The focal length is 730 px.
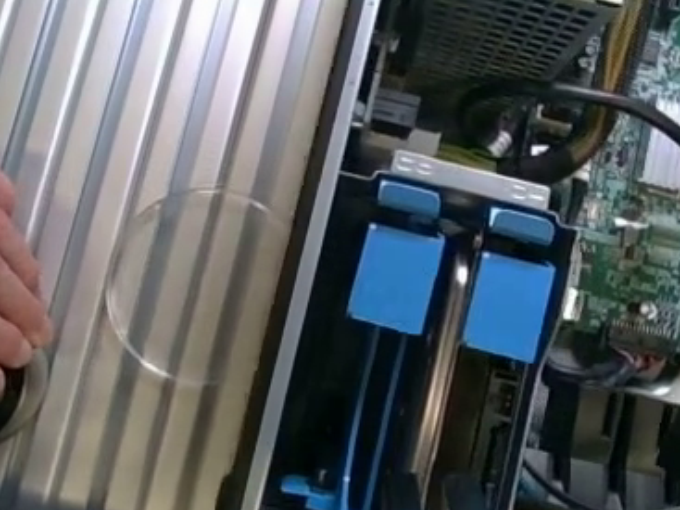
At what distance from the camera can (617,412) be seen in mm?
257

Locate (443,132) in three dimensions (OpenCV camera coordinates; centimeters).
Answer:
(4.6, -5.3, 31.5)

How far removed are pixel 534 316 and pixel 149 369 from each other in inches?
8.64

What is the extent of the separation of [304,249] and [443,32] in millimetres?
102

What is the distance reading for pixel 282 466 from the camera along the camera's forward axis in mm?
235

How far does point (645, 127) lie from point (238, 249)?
0.665 feet

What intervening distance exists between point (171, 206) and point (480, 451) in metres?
0.217

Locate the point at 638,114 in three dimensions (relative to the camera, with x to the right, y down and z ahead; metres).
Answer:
(0.106, -0.050, 0.252)

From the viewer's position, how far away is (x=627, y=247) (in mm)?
334

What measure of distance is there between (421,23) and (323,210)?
8.2 centimetres

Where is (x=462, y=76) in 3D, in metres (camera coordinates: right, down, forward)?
(0.047, -0.069, 0.278)

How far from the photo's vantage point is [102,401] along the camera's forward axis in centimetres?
35.7

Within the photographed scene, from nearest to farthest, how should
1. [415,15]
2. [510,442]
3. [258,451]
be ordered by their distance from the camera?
[258,451], [510,442], [415,15]

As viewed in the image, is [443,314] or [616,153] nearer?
[443,314]

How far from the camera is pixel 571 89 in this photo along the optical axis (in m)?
0.253

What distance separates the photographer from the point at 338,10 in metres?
0.366

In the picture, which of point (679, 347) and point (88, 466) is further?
point (88, 466)

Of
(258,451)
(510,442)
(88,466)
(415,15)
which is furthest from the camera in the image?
(88,466)

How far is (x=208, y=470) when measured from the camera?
35.4cm

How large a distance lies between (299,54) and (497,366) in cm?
22.0

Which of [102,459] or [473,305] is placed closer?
[473,305]

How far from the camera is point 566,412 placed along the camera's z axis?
0.261 metres

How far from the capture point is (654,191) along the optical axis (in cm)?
33.0
